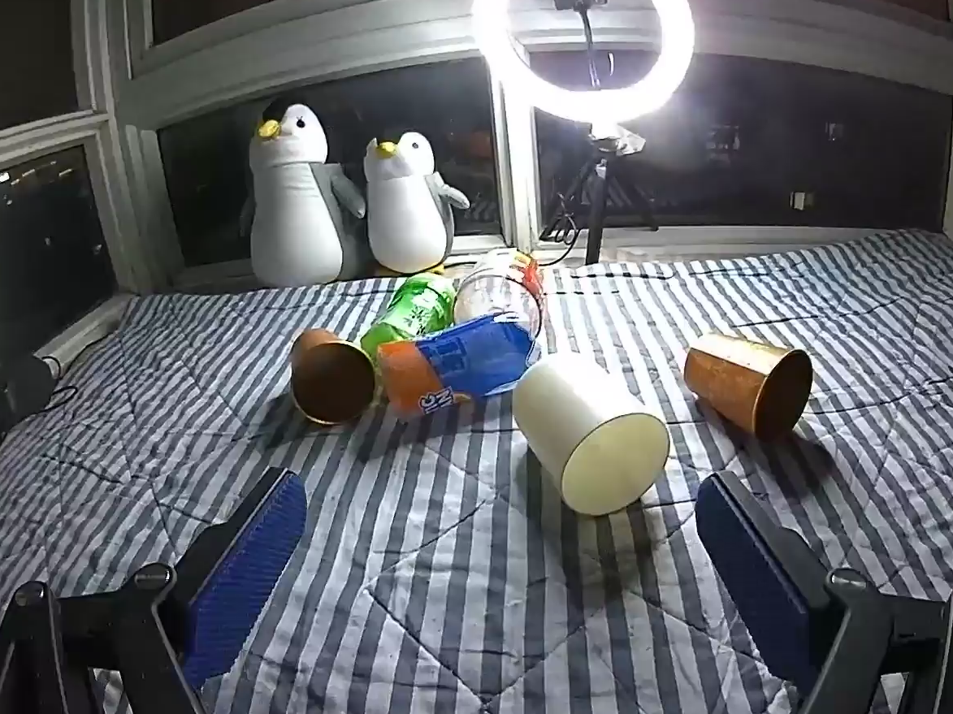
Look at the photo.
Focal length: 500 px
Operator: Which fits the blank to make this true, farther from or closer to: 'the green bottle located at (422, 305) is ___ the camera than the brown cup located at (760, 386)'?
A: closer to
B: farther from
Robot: B: farther from
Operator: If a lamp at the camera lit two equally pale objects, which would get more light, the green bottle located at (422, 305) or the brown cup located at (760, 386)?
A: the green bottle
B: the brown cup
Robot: B: the brown cup
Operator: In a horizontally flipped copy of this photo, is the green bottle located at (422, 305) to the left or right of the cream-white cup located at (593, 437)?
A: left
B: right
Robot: B: right
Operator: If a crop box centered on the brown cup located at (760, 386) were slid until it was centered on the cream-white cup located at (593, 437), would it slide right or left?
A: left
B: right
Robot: A: left
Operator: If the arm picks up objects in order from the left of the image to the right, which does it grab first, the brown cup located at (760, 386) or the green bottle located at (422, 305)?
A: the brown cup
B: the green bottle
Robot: B: the green bottle
